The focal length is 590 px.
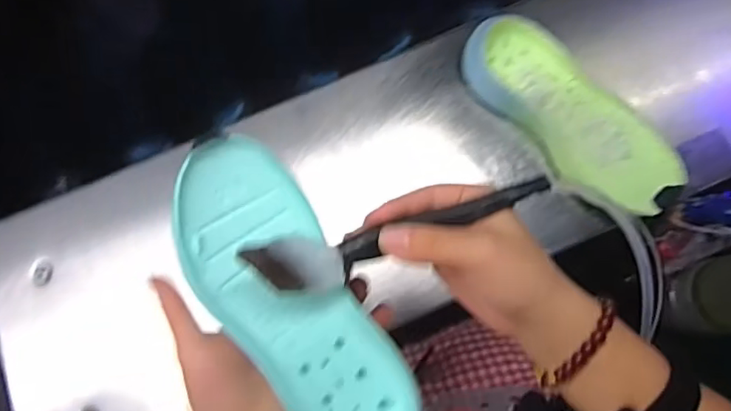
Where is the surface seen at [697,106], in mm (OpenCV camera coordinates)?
(326, -97, 579)

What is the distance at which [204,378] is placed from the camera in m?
0.338

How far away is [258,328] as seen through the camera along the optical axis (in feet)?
1.115

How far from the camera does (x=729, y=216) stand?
1.598ft

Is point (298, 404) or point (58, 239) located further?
point (58, 239)

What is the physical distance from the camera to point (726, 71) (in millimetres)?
590

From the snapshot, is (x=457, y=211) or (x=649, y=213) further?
(x=649, y=213)

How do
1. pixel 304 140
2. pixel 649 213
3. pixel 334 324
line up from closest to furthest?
pixel 334 324
pixel 649 213
pixel 304 140

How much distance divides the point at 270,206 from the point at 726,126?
46.2 centimetres

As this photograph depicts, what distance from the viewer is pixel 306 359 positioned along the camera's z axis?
34.3 cm

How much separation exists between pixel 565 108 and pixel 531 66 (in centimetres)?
5.0

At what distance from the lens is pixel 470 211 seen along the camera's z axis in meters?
0.317

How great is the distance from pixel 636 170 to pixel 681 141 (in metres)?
0.071

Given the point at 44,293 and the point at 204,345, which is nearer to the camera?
the point at 204,345

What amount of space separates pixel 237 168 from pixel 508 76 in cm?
30.4

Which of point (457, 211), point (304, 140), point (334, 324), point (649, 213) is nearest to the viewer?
point (457, 211)

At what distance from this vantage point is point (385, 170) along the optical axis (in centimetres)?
57.0

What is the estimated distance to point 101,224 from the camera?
560mm

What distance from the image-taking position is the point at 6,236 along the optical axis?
0.559 m

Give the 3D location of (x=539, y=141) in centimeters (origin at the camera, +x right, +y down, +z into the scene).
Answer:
(16.2, -6.0, 55.1)

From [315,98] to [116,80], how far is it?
0.754ft

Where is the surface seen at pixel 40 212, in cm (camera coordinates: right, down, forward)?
(-30.9, 0.7, 56.1)

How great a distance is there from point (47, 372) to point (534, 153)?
49.3 centimetres
